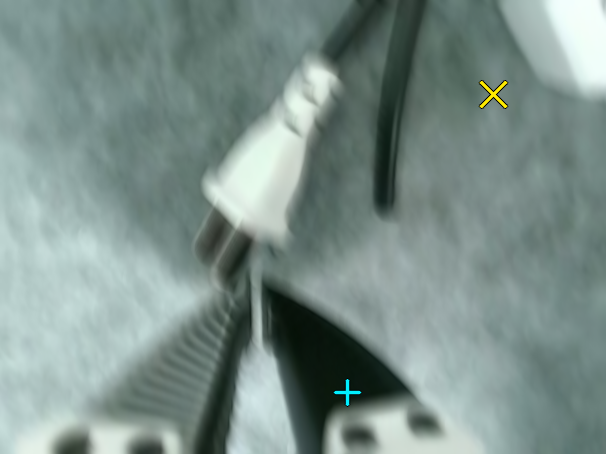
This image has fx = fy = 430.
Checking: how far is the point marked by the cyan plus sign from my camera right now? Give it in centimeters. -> I'd estimate 8.5 cm.
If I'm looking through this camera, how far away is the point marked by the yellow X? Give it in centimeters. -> The point marked by the yellow X sits about 10.5 cm away.
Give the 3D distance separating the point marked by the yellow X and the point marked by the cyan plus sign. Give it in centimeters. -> They're about 7.8 cm apart.
